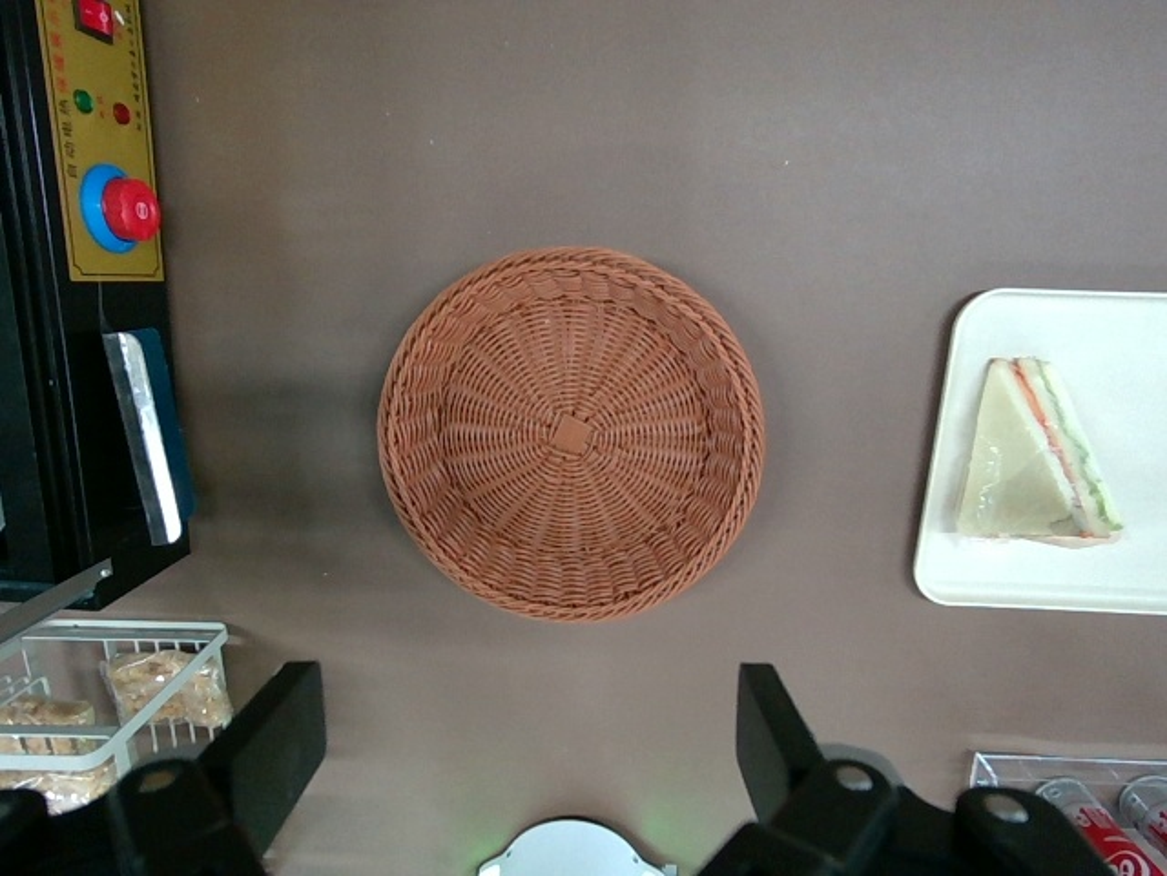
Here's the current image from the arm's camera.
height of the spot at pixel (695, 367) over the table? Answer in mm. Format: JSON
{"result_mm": 16}
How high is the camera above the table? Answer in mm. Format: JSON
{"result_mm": 567}
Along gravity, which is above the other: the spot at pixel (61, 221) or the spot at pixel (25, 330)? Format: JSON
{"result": "spot at pixel (25, 330)"}
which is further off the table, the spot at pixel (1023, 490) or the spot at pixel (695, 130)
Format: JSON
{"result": "spot at pixel (1023, 490)"}
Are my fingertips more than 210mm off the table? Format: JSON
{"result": true}
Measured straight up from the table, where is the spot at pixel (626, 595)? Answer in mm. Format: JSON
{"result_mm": 47}
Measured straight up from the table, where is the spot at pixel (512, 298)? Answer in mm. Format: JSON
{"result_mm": 23}
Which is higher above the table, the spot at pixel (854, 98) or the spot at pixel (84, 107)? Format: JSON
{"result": "spot at pixel (84, 107)"}
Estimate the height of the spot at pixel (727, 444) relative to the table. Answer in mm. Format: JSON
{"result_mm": 33}
